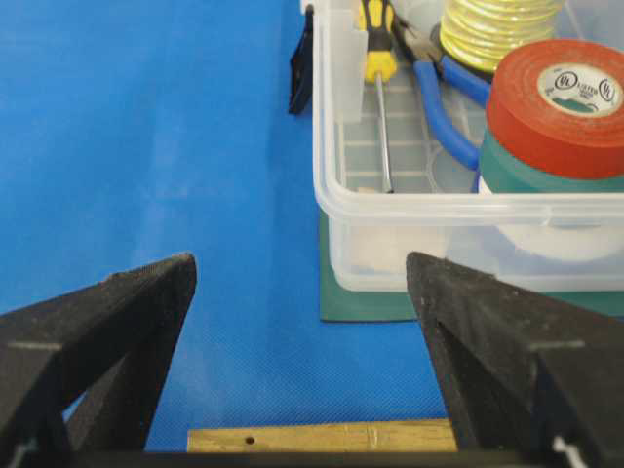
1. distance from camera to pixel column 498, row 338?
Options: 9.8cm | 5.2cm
9.8cm
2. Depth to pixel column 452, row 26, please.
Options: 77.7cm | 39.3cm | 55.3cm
39.3cm
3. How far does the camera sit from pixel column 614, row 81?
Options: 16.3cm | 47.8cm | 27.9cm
27.9cm
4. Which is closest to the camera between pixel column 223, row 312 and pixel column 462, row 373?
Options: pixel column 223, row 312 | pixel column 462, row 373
pixel column 462, row 373
